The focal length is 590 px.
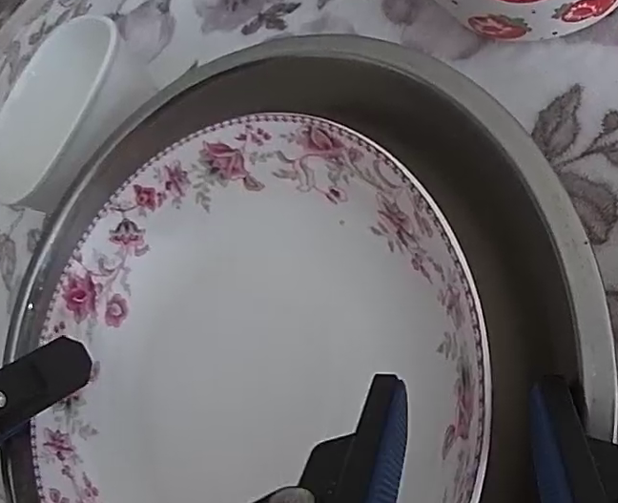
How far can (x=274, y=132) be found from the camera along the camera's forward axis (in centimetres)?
19.0

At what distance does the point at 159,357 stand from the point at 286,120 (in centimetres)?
10.3

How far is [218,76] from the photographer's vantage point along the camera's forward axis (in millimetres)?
208

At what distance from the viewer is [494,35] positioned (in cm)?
21.2

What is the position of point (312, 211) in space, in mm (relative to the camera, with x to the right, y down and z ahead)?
(1, -13, 193)

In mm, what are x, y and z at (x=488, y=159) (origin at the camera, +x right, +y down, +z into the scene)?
(45, -23, 140)

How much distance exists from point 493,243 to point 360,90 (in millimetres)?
67

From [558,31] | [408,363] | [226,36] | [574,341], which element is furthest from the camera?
[226,36]

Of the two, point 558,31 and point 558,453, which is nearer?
point 558,453

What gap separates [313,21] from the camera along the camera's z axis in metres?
0.28

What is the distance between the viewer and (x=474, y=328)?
0.13 m

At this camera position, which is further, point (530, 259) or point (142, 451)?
point (142, 451)

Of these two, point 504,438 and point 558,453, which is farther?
point 504,438

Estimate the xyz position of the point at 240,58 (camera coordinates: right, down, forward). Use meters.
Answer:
(-0.027, -0.068, 0.204)

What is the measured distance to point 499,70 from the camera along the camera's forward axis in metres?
0.21

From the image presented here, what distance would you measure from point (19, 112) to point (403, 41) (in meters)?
0.24

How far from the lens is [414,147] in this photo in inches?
6.15

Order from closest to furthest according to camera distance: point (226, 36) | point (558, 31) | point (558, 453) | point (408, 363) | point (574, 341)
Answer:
point (558, 453)
point (574, 341)
point (408, 363)
point (558, 31)
point (226, 36)

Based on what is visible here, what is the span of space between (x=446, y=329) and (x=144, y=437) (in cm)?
13.0

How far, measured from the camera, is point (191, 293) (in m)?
0.22

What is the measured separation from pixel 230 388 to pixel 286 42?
0.393ft

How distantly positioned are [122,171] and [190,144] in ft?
0.13

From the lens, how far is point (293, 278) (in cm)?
19.7
